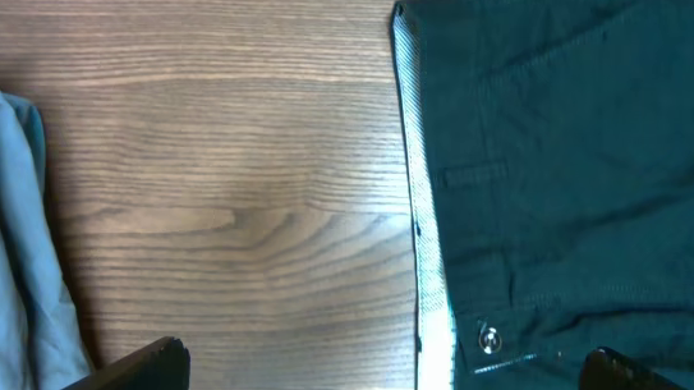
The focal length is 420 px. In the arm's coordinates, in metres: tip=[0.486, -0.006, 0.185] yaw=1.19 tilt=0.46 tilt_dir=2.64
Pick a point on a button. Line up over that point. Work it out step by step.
Button: pixel (490, 336)
Where the gripper would land: (368, 264)
Offset right in the picture ≈ 0.084 m
Offset up in the picture ≈ -0.047 m
Picture right, in the arm's axes = (cos(yaw), sin(yaw)) = (cos(1.19), sin(1.19)) = (0.372, 0.928)
Picture up, in the arm's axes = (-sin(yaw), cos(yaw)) = (-0.928, 0.372)
Move = offset right × picture right + offset up × picture up = 0.084 × (0.372, 0.928) + (-0.047) × (-0.928, 0.372) = (0.075, 0.060) m
New position = tip + move = (0.486, -0.006) + (0.075, 0.060) = (0.561, 0.054) m
Distance to move = √(0.075² + 0.060²) = 0.096 m
Lined up before moving (within 0.02 m)? 0.096 ≥ 0.02, so no
